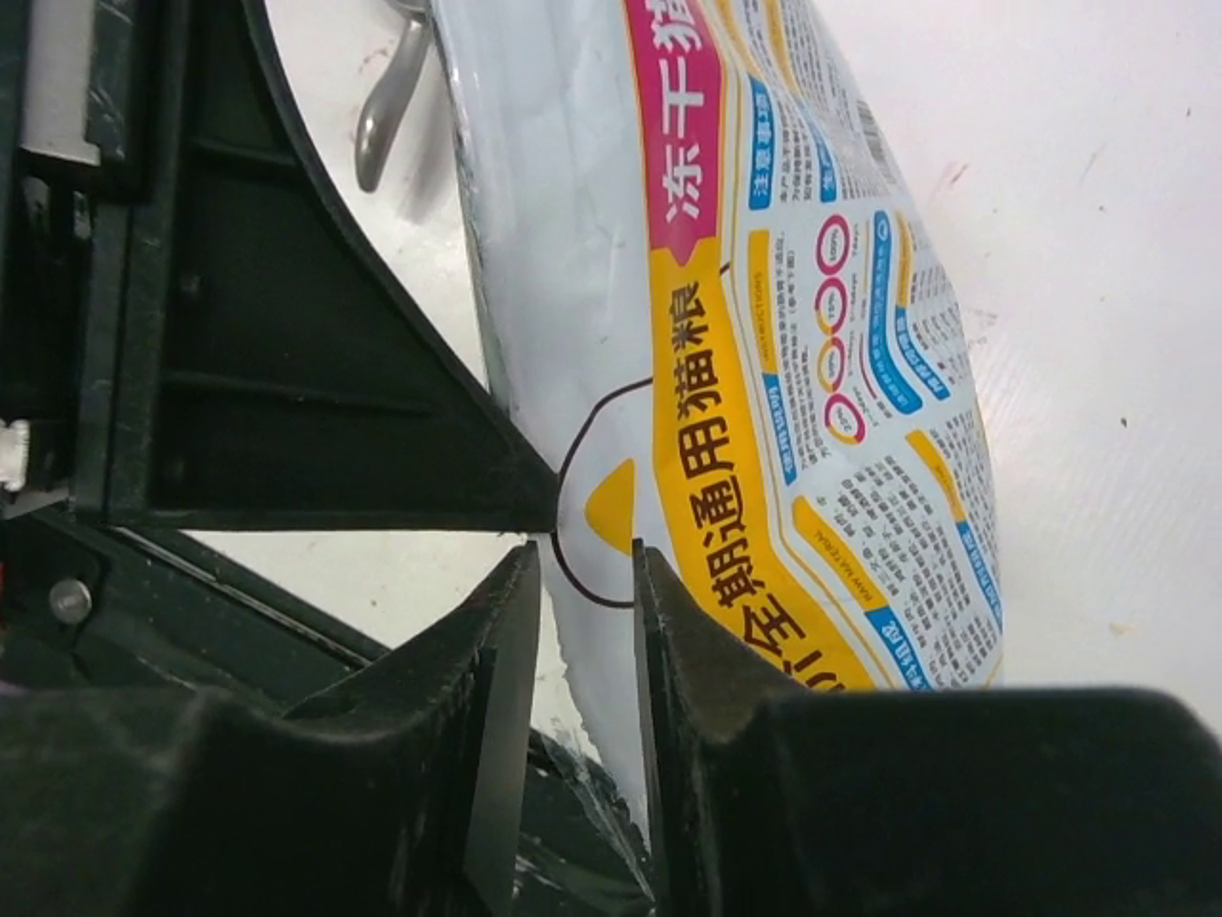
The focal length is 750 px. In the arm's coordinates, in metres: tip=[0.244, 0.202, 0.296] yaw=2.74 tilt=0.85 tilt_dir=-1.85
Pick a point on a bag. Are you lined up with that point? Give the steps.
Bag: at (718, 310)
Where the gripper would land if lowered vertically: (600, 549)
Error right in the image ≈ 0.026 m
Error up in the image ≈ 0.056 m
Image right, in the arm's axes = (cos(yaw), sin(yaw)) = (cos(2.74), sin(2.74)) = (-0.920, 0.391)
Image up, in the arm's axes = (-sin(yaw), cos(yaw)) = (-0.391, -0.920)
Move = error right × image right + error up × image up = 0.026 × (-0.920, 0.391) + 0.056 × (-0.391, -0.920) = (-0.046, -0.041) m
New position = tip + move = (0.244, 0.202) + (-0.046, -0.041) = (0.198, 0.161) m
Distance to move = √((-0.046)² + (-0.041)²) = 0.062 m
Lined up (within 0.02 m)? 0.062 ≥ 0.02, so no
